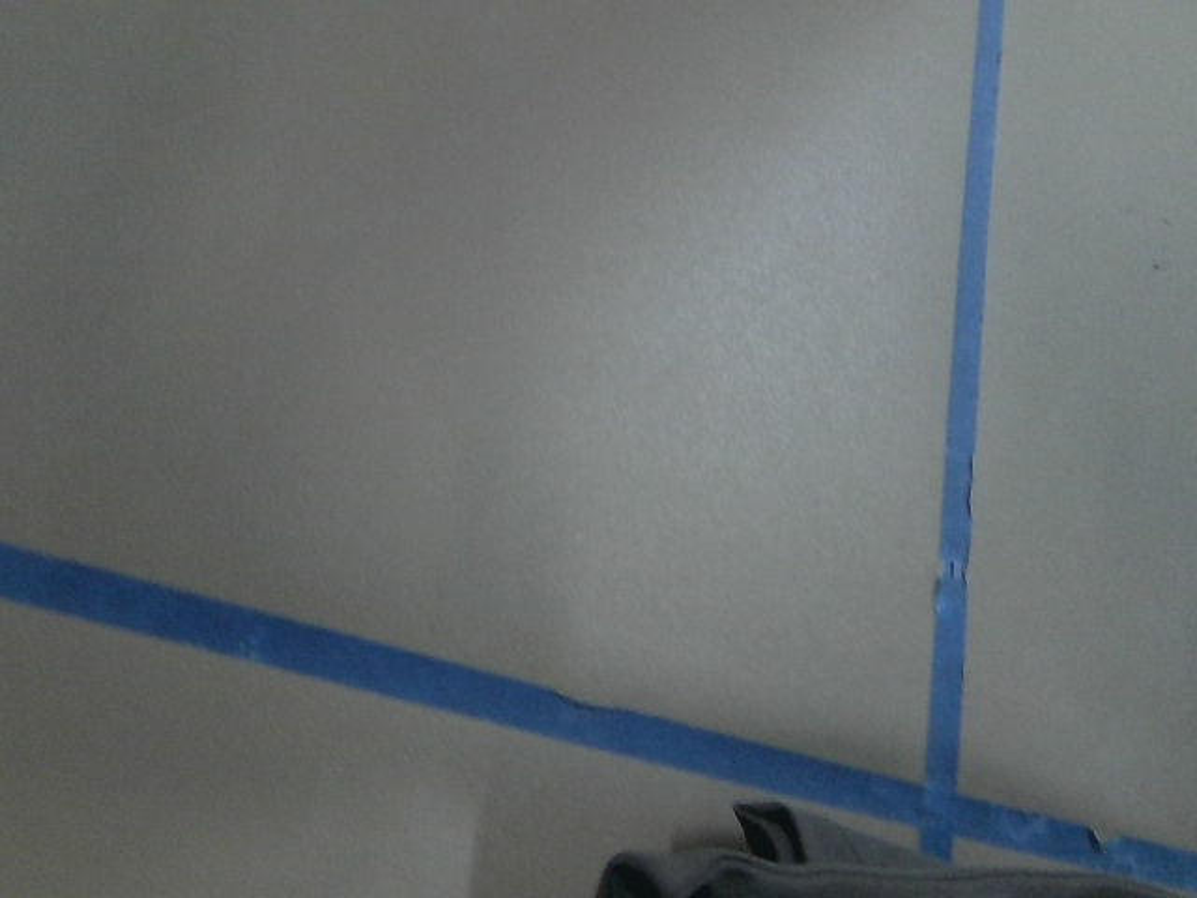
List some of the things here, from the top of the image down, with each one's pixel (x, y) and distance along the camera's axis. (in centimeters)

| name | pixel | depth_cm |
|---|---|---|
| blue tape | [27, 579] | 17.1 |
| blue tape | [943, 751] | 22.1 |

